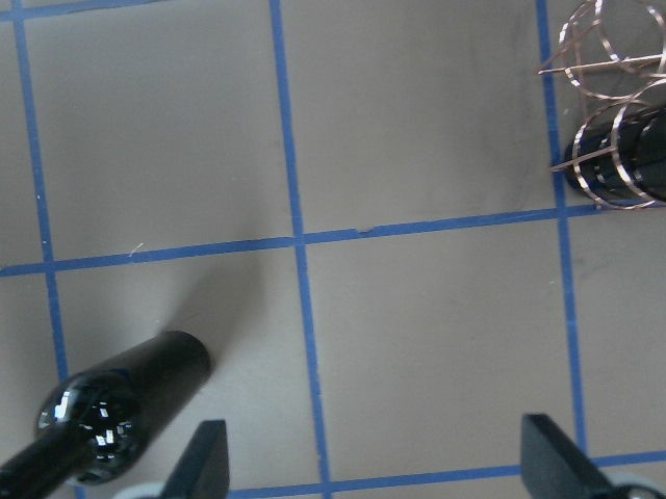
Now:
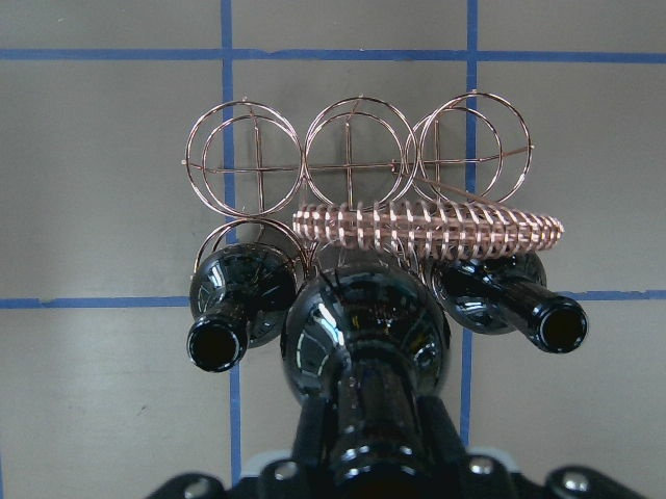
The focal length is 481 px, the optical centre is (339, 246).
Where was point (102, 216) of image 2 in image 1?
[417, 134]
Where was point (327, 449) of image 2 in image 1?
on the gripper
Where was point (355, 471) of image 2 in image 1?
moved
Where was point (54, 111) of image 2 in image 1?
[363, 29]
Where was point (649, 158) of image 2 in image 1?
out of view
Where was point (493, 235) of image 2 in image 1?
out of view
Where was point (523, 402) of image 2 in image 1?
out of view
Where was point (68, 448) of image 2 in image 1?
[392, 390]
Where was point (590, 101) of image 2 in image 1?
out of view
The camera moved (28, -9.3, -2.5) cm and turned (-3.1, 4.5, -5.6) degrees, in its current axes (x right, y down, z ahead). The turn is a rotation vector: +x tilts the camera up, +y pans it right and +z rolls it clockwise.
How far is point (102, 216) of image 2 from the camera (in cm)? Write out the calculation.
Match in image 1: (417, 134)
Lens distortion: small
With the camera's turn undone = (417, 134) rotated by (3.1, -4.5, 5.6) degrees = (391, 114)
Shift in x = 391 - 102 = 289 px
Pixels from centre = 391 - 339 = 52 px
Depth = (focal length × move right - pixels from centre × move ahead) / shift = (481 × 28 - 52 × (-2.5)) / 289 = (13468 - (-130)) / 289 = 13598 / 289 = 47.1 cm
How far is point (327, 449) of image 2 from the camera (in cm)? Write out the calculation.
Match in image 1: it moves with the camera, so can't triangulate
Estimated depth ≈ 12.4 cm
